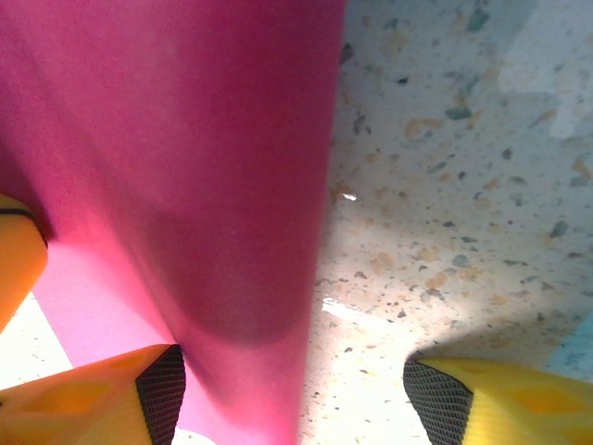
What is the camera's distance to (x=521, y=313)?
0.070 metres

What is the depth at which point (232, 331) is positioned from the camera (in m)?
0.084

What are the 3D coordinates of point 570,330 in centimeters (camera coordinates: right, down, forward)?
(5.3, 2.0, 7.0)

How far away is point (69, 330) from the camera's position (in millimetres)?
120

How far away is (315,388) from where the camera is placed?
10.4cm

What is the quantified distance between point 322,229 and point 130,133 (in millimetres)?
38

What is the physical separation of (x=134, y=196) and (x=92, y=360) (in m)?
0.091

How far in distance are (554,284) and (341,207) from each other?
0.041m

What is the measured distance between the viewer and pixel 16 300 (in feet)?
0.266

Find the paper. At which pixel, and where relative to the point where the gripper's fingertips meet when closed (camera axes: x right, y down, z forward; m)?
(176, 140), offset (-0.021, -0.049, -0.033)

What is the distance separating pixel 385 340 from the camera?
0.277 feet

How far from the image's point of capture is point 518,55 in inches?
1.80

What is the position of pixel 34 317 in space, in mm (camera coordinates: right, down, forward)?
(-88, 31, 120)

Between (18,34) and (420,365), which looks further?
(420,365)

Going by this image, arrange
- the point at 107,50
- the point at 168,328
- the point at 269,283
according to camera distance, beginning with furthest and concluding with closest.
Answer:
the point at 168,328, the point at 269,283, the point at 107,50

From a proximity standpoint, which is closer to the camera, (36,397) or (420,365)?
(36,397)

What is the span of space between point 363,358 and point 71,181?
0.257 feet

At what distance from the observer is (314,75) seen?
0.051 metres
